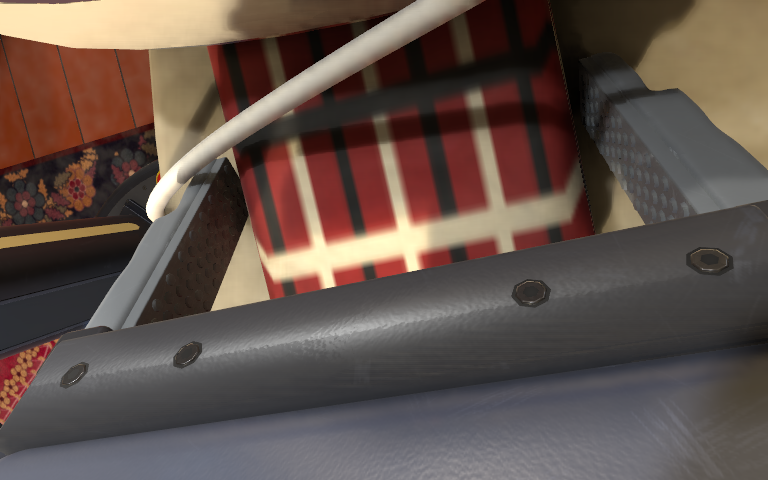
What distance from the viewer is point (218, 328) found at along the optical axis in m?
0.074

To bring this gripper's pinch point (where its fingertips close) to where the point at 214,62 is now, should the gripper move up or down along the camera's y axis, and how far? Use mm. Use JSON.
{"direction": "up", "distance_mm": 20}

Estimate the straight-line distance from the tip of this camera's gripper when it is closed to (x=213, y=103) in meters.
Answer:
0.071

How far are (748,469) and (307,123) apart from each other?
117 mm

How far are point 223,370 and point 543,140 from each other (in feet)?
0.307

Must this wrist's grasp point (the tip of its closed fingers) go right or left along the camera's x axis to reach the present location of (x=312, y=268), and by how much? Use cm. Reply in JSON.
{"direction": "left", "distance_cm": 2.5}

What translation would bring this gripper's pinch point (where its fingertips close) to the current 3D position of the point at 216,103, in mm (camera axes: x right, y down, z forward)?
(-65, -17, 21)

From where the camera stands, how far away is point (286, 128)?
133 millimetres

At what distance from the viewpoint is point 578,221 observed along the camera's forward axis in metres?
0.124

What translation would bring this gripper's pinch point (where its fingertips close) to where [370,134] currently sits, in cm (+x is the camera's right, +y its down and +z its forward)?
(-0.8, 0.4, -2.4)

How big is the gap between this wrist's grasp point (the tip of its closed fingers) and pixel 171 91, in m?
0.089

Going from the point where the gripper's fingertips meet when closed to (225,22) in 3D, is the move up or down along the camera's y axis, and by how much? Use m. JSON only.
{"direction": "up", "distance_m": 0.018}

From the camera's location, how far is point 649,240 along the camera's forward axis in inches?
2.43

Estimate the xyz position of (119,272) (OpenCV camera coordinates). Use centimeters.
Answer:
(-40.4, 5.0, 73.2)

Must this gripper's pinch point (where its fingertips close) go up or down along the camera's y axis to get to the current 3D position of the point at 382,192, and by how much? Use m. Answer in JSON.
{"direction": "down", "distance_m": 0.019}

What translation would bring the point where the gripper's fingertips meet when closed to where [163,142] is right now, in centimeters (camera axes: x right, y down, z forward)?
(-8.7, -0.4, 2.7)

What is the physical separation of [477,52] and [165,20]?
74mm

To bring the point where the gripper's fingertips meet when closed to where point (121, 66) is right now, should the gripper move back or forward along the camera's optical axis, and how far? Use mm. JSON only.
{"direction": "forward", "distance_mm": 964}

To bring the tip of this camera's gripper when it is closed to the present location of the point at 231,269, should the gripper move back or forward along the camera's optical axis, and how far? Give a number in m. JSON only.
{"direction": "forward", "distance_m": 0.027}

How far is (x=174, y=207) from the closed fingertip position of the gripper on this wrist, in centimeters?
9.1
